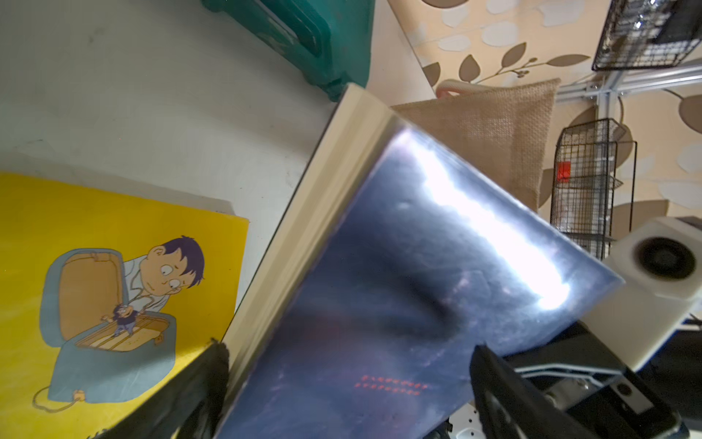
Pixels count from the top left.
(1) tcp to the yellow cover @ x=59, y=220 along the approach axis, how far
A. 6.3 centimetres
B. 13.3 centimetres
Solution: A
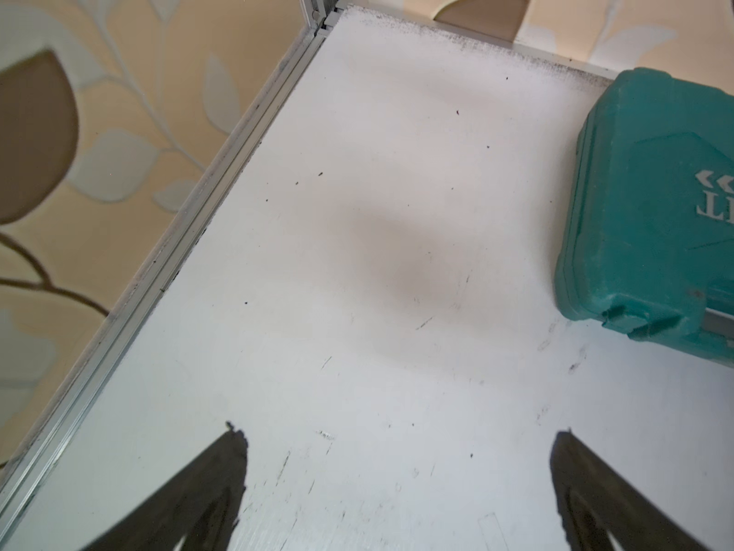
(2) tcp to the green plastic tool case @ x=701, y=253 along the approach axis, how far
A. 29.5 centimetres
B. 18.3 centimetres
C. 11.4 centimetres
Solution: C
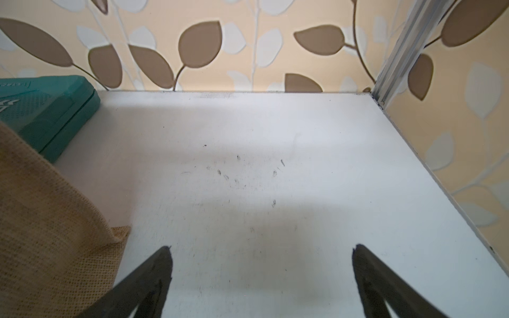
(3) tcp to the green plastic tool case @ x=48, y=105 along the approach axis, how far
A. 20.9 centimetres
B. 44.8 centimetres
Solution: A
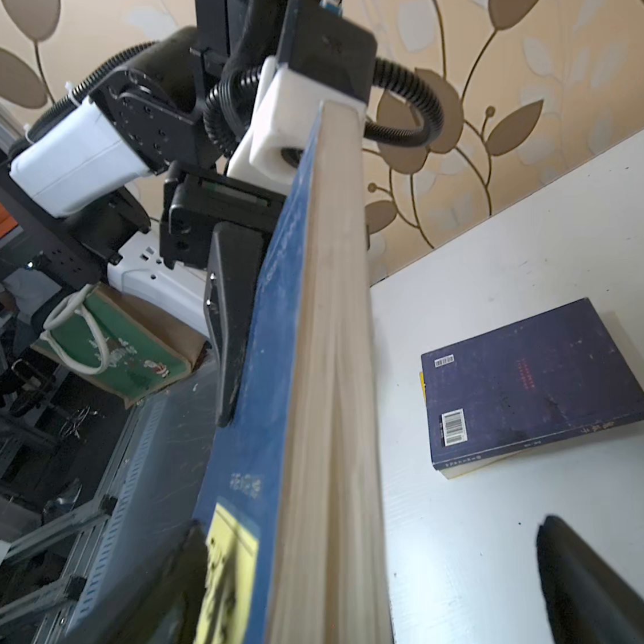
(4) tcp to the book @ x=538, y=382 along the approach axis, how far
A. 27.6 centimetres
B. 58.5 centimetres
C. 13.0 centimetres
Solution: A
